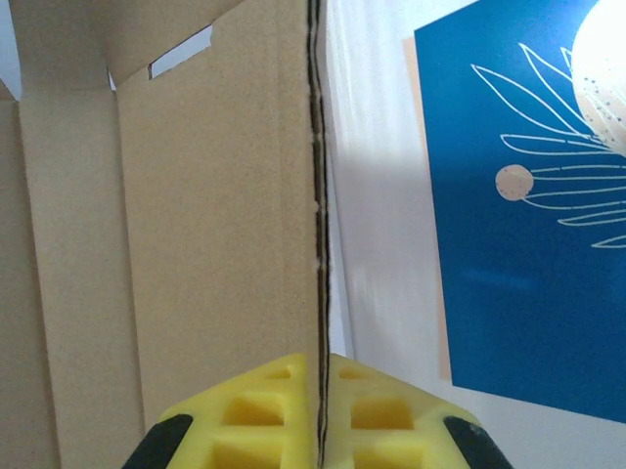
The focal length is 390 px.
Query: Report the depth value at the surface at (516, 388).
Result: 15.8 inches
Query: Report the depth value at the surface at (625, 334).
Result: 13.2 inches
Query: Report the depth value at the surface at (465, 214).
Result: 16.5 inches
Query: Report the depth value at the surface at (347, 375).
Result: 3.2 inches
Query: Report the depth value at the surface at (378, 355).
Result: 20.5 inches
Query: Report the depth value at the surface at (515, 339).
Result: 15.6 inches
